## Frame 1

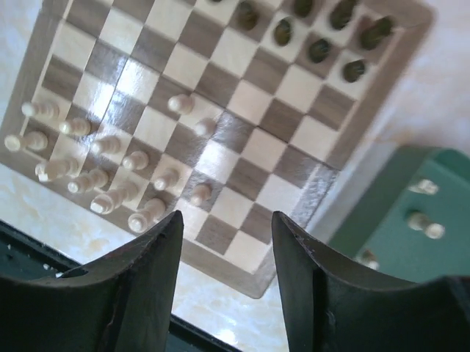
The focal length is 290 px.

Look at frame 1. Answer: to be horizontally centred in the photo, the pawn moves right.
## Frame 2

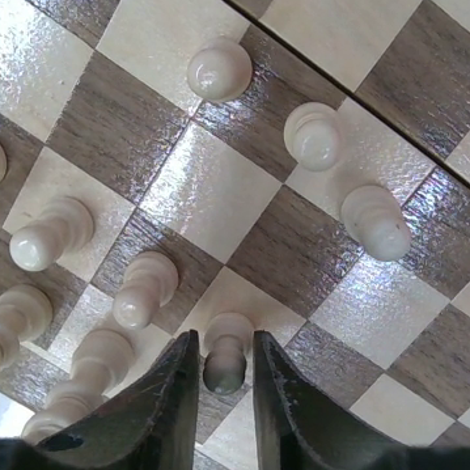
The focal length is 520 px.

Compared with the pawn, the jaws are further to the right in the image.
